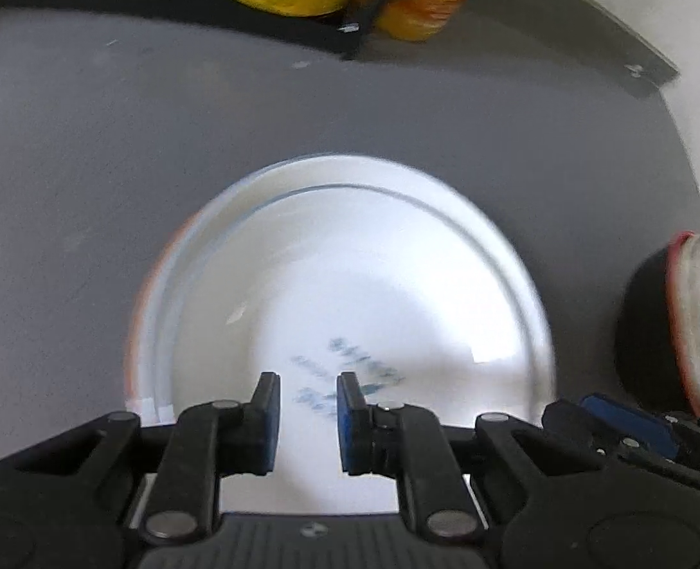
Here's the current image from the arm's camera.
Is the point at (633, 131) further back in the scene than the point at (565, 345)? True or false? true
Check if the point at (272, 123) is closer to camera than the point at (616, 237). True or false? true
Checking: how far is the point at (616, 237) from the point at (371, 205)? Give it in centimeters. 29.1 cm
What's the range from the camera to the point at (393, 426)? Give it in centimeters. 10.5 cm
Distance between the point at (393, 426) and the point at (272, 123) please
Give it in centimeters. 21.9 cm
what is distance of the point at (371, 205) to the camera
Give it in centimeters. 24.6 cm
